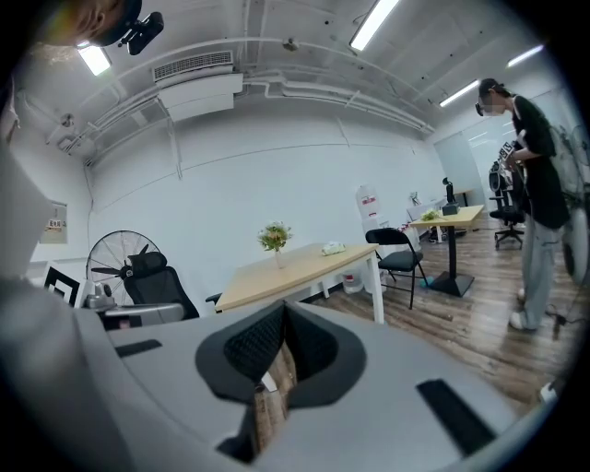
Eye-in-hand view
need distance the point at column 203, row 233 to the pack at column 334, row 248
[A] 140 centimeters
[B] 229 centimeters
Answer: A
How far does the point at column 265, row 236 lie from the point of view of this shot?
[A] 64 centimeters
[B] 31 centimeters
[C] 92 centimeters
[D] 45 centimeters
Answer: C
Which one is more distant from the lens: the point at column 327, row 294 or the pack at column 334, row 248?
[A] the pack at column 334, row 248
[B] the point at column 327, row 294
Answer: B
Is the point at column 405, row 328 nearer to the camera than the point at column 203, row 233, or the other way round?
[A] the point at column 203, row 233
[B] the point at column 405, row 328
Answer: B
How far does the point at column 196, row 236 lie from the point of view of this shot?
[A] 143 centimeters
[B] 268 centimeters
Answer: A
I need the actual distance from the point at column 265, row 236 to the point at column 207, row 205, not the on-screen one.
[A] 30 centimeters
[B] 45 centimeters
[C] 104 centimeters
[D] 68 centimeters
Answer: C
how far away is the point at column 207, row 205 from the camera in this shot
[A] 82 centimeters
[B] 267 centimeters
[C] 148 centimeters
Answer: C
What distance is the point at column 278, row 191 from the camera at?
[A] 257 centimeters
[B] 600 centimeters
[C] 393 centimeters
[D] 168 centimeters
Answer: D
